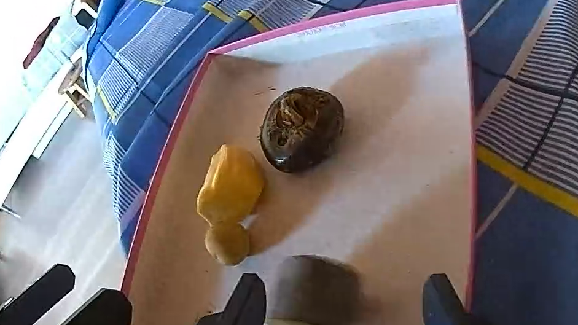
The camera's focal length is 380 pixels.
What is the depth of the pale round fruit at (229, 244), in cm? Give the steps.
Physical span ~ 2.3 cm
Opposite edges: (205, 244), (249, 244)
Span in pixels = 249 - 205 = 44 px
Depth = focal length * physical span / span in pixels = 380 * 2.3 / 44 = 19.9 cm
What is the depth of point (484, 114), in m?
0.18
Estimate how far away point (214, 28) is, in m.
0.33
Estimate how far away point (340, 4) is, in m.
0.27
